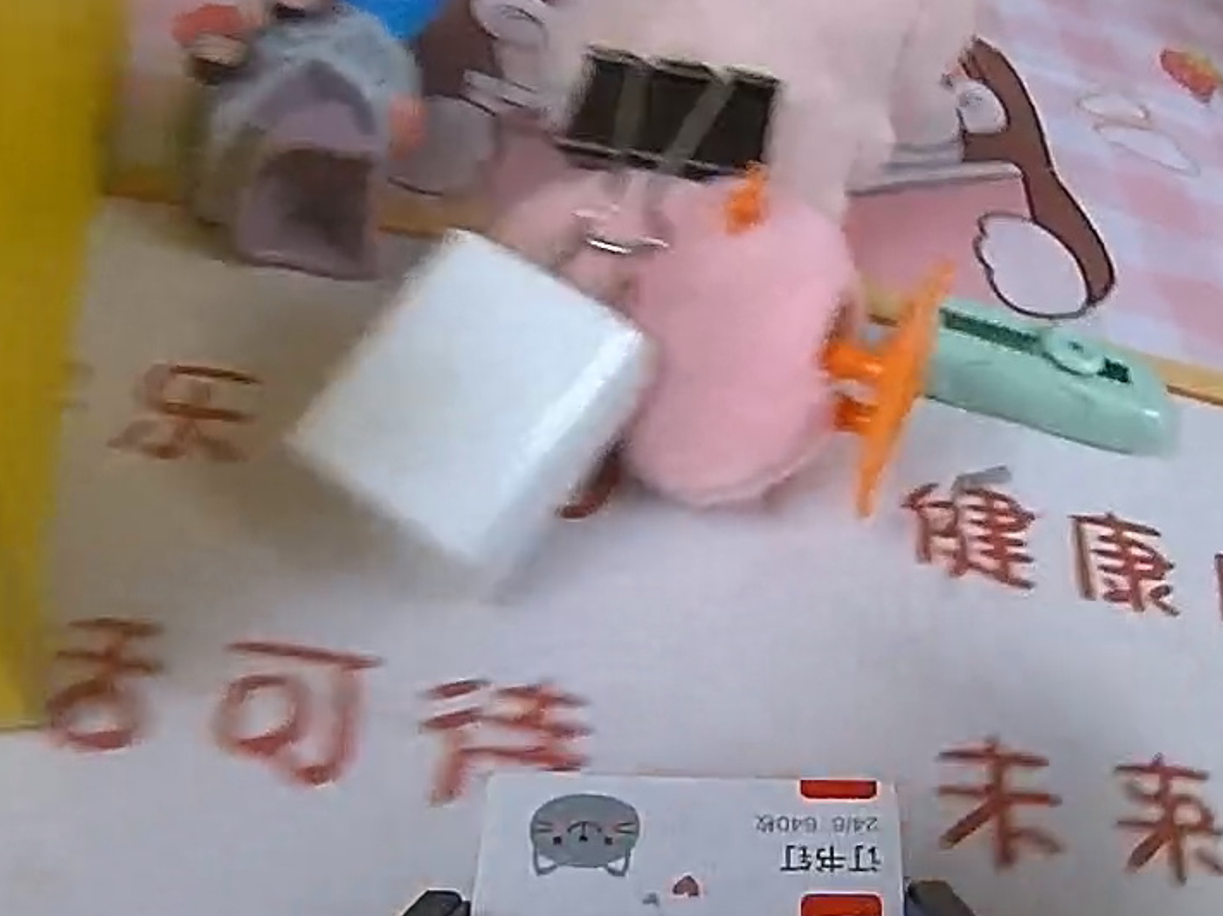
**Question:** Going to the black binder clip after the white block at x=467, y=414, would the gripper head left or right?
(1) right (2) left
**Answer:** (1)

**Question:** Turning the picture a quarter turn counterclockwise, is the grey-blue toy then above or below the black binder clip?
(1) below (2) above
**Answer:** (1)

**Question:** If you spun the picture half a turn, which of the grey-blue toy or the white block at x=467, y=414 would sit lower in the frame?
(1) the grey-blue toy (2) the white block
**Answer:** (1)

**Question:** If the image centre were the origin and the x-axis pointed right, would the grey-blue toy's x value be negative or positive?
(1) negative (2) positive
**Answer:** (1)

